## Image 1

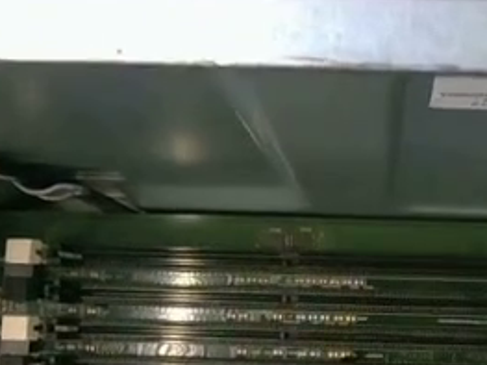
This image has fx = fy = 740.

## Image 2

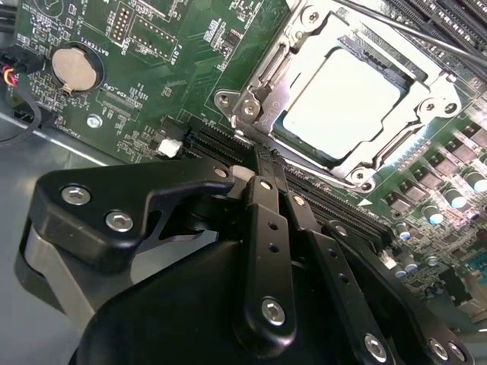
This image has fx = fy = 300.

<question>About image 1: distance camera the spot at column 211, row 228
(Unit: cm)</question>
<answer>21.3 cm</answer>
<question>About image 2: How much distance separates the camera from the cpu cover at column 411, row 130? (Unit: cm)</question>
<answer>14.8 cm</answer>
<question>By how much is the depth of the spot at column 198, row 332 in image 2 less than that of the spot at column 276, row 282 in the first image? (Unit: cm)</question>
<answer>14.9 cm</answer>
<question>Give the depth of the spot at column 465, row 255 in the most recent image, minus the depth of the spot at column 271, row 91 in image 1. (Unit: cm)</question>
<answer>9.0 cm</answer>
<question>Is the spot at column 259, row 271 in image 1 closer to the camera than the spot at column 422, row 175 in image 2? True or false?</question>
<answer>false</answer>
